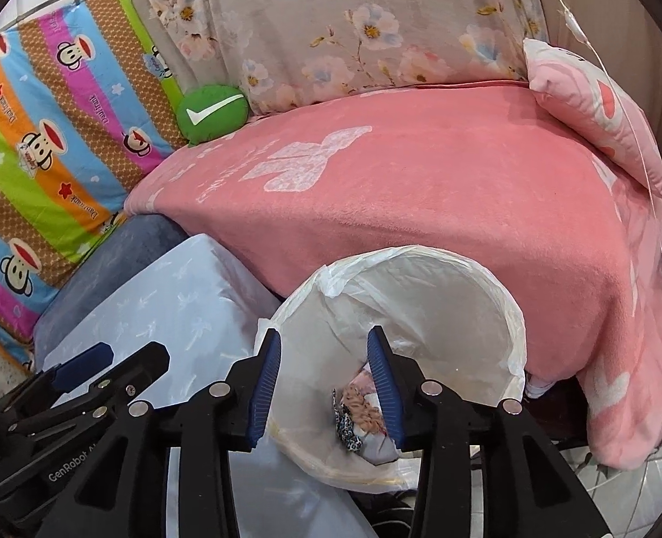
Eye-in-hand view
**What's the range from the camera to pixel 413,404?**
It's about 76 mm away.

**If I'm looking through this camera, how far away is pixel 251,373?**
Estimated at 88 mm.

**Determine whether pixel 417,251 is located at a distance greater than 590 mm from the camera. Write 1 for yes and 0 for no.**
0

